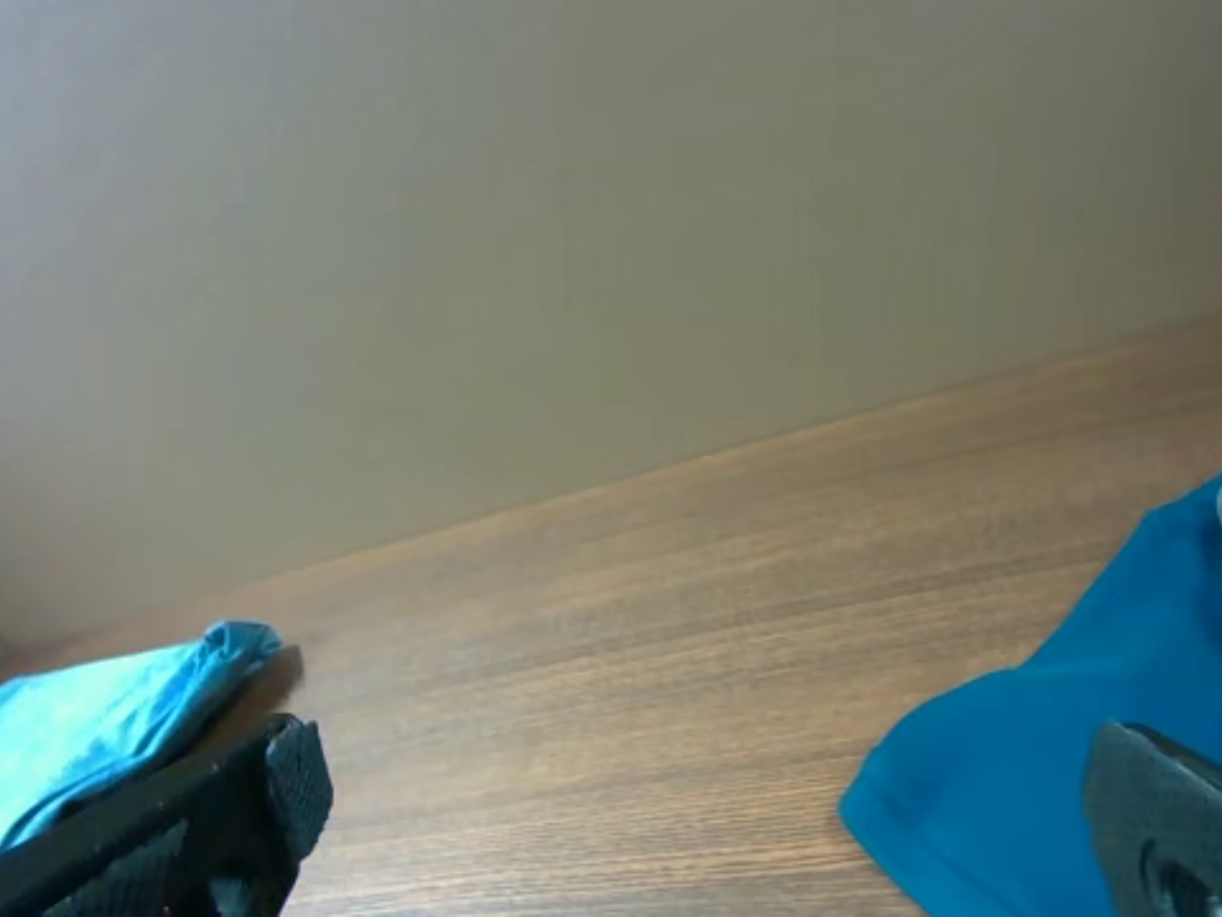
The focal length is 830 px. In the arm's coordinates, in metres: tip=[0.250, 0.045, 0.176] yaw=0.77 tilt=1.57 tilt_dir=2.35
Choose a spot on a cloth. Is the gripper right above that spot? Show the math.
Cloth: at (958, 811)
Spot straight below the gripper: below the picture
Error right in the picture ~ 0.023 m
Error up in the picture ~ 0.135 m
Picture right, in the arm's axes = (cos(yaw), sin(yaw)) = (cos(0.77), sin(0.77)) = (0.718, 0.696)
Picture up, in the arm's axes = (-sin(yaw), cos(yaw)) = (-0.696, 0.718)
Move = error right * picture right + error up * picture up = 0.023 * (0.718, 0.696) + 0.135 * (-0.696, 0.718) = (-0.077, 0.113) m
Goal = tip + move = (0.250, 0.045) + (-0.077, 0.113) = (0.173, 0.158) m
Length of the move = sqrt((-0.077)**2 + 0.113**2) = 0.137 m
Lined up (within 0.02 m)? 0.137 >= 0.02, so no
